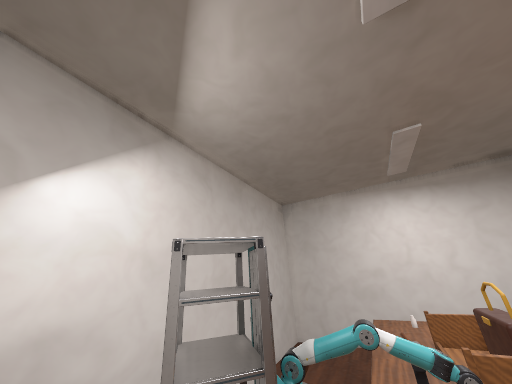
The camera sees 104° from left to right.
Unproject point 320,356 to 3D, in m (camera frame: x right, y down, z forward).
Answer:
(0.274, 0.699, 0.855)

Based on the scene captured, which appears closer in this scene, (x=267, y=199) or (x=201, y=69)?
(x=201, y=69)

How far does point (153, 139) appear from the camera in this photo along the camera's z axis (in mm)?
2345

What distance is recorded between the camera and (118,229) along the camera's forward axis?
1.784 m

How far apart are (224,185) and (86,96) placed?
202.3 centimetres

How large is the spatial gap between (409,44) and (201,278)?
3.135m

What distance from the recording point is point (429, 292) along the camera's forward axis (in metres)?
3.695

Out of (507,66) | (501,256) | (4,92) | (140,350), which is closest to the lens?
(4,92)

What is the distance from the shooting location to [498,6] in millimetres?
1476

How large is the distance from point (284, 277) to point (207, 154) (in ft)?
10.971

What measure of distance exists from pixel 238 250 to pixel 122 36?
177.5 cm

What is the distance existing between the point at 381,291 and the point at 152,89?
506.6 centimetres

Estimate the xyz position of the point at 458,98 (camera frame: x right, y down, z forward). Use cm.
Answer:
(231.8, -107.0, 230.2)

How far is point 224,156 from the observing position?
311.2 cm

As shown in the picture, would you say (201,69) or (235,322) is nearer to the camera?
(201,69)

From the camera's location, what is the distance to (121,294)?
168.6cm

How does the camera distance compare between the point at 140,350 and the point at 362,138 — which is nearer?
the point at 140,350

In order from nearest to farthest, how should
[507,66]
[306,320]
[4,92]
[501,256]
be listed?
[4,92] → [507,66] → [501,256] → [306,320]

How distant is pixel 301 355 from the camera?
883 mm

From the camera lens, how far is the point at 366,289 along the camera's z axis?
4.166 meters

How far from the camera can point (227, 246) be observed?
1007 millimetres

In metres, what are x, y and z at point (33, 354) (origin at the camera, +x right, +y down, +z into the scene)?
(-1.335, 0.975, 1.206)

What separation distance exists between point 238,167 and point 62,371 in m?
2.844
